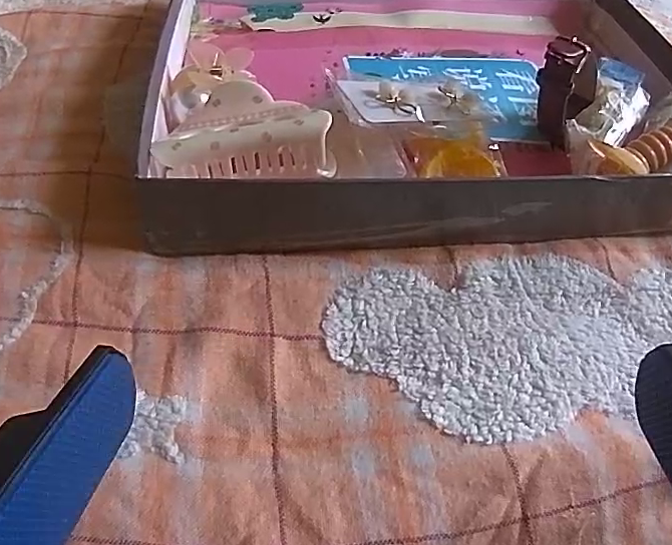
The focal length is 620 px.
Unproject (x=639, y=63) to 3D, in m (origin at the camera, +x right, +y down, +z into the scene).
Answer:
(0.201, -0.135, 0.358)

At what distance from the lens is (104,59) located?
0.329 metres

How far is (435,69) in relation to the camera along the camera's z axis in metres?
0.342

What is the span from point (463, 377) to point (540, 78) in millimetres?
138

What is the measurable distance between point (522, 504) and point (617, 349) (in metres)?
0.086

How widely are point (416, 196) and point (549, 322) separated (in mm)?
75

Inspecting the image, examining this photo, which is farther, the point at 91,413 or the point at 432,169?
the point at 432,169

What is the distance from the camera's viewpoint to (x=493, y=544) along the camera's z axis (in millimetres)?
181

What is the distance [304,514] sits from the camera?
0.186 metres

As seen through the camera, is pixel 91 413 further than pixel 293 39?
No

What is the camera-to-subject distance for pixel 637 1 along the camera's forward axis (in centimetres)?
46.0

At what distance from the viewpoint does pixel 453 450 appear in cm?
20.3

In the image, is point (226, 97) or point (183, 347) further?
point (226, 97)

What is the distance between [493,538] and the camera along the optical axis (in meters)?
0.182

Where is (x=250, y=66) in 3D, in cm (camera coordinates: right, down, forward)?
(-4.9, -11.3, 32.9)

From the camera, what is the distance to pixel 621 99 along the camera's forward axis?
284mm

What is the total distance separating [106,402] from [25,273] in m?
0.151
